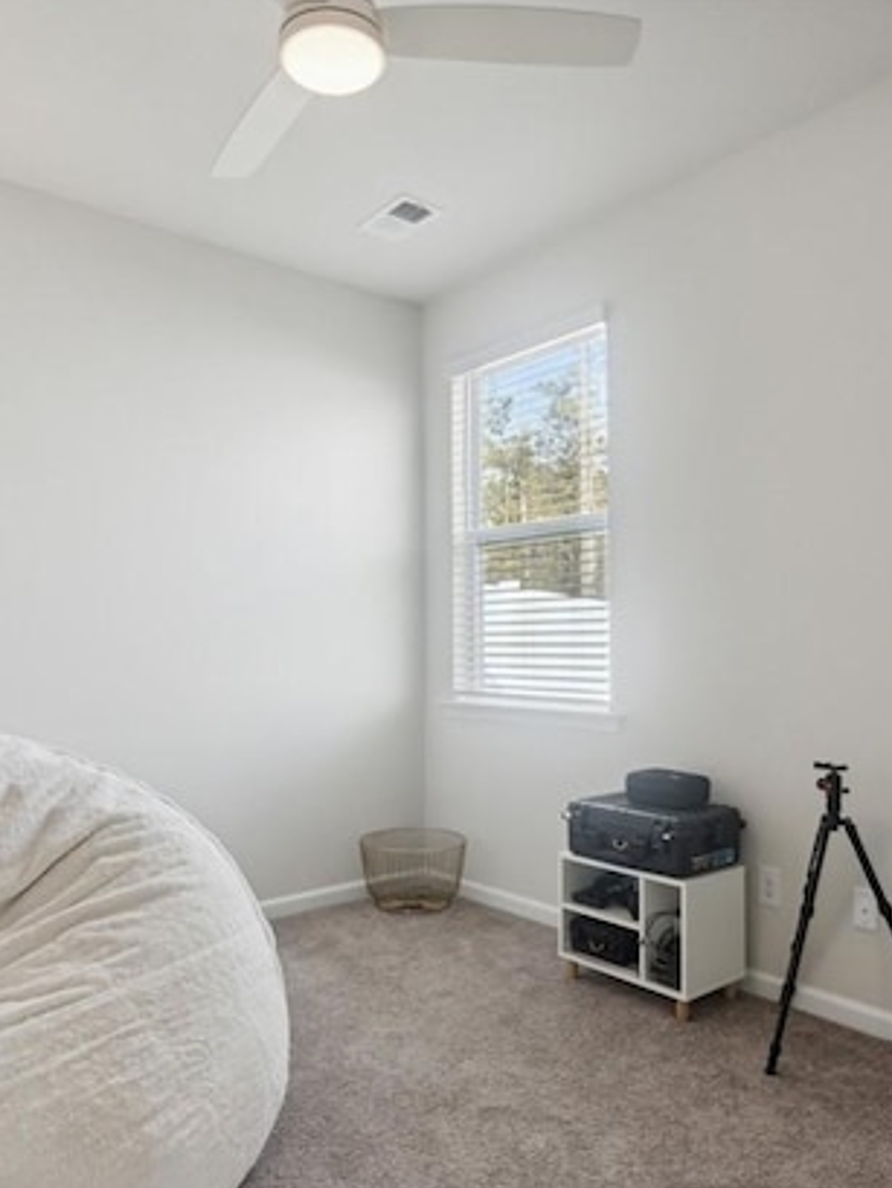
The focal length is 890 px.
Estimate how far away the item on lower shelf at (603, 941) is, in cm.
286.9
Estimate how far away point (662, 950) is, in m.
2.69
